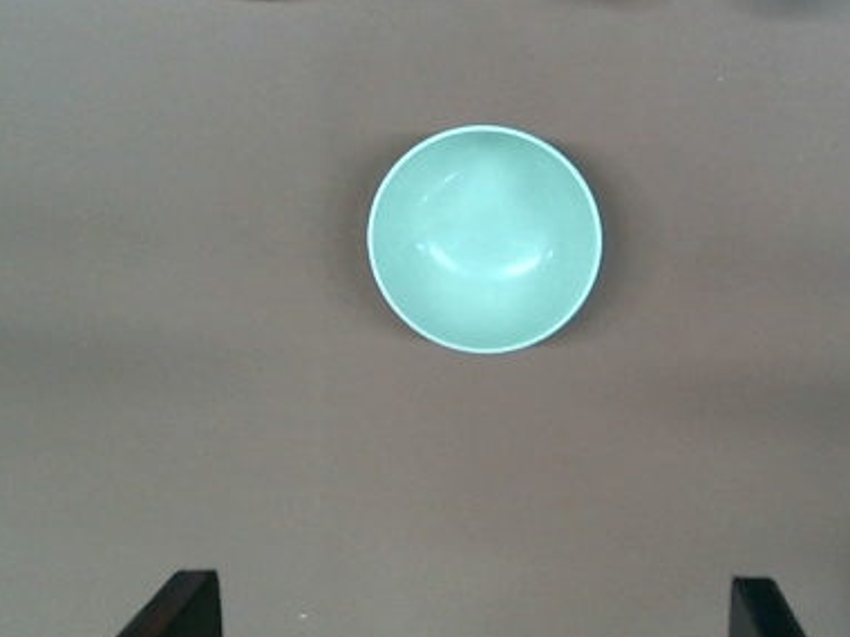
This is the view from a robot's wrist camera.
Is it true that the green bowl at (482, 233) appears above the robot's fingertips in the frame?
Yes.
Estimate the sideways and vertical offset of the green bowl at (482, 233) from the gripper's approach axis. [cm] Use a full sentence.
To line the gripper up with the green bowl at (482, 233) in its own frame, it should move 2.2 centimeters left and 4.4 centimeters up.
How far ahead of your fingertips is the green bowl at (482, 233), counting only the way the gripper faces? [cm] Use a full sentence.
Along where the gripper points, the separation between its tips and the green bowl at (482, 233) is 39.4 centimeters.
